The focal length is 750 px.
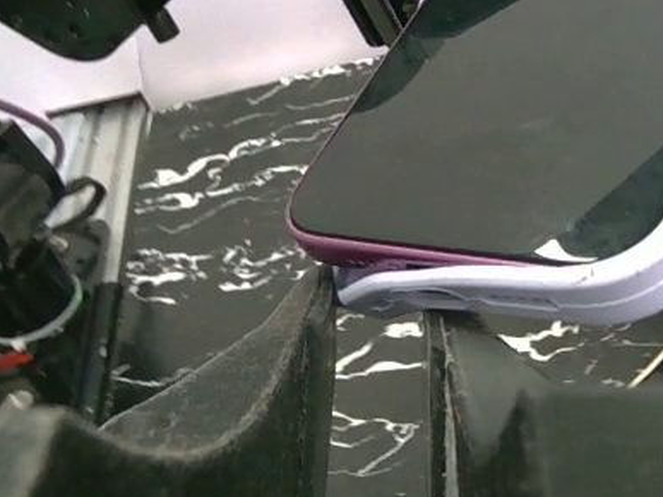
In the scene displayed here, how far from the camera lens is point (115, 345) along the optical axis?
0.516 meters

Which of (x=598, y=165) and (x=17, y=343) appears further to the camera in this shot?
(x=17, y=343)

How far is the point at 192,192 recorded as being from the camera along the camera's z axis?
62.3cm

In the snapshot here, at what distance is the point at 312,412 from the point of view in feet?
0.339

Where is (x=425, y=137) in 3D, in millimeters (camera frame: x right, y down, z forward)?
(16, -19, 125)

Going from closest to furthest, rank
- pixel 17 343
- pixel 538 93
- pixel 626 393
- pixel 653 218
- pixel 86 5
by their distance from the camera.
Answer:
pixel 626 393 < pixel 653 218 < pixel 538 93 < pixel 86 5 < pixel 17 343

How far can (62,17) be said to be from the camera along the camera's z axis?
0.289 metres

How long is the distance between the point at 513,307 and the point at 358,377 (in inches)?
13.78

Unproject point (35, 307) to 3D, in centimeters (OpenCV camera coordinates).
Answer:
(-18.6, 3.6, 50.1)

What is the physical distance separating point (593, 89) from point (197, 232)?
1.621 feet

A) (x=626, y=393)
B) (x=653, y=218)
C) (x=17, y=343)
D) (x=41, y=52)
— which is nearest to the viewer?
(x=626, y=393)

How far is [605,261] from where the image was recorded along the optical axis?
0.294 ft

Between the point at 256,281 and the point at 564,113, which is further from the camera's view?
the point at 256,281

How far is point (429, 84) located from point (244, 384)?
70 mm

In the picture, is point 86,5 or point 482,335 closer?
point 482,335

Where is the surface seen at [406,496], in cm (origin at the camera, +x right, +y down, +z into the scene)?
(3.9, 12.5, 38.5)

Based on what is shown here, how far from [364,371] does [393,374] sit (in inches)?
0.74

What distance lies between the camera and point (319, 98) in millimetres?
689

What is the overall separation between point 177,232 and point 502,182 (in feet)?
1.646

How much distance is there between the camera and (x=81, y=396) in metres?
0.482

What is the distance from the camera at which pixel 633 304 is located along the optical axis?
0.091 m

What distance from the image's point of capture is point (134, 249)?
0.587 meters

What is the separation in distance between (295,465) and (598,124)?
0.208ft
